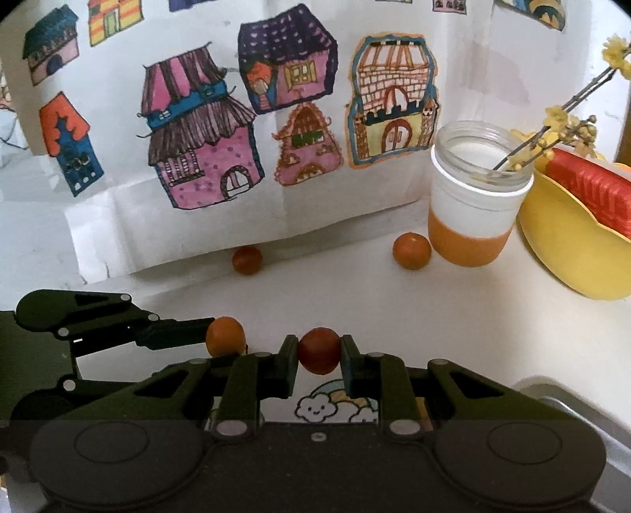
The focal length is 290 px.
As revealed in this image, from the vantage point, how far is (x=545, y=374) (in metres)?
0.165

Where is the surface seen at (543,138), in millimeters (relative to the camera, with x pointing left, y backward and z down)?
(-159, -148, -95)

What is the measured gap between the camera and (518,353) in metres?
0.182

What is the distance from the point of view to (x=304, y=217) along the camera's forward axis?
0.749ft

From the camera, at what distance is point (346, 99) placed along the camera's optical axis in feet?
0.573

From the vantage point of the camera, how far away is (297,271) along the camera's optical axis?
0.256m

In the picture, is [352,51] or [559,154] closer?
[352,51]

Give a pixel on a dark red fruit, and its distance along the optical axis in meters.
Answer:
[318, 349], 0.132 meters

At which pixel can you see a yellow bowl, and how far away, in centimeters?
(572,245), 17.3 centimeters

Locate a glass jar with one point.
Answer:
[475, 197]

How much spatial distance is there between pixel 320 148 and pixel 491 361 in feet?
0.641

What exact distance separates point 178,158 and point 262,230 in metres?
0.086

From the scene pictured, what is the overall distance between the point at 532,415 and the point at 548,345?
19.1 cm

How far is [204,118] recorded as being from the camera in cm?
15.7

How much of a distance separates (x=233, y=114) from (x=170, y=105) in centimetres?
4.2

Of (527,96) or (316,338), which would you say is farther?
(527,96)

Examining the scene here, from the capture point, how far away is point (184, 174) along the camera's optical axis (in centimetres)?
18.3

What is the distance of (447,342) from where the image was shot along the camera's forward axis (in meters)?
0.198

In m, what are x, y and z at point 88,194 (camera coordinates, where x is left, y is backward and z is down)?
(0.177, -0.170, -0.060)
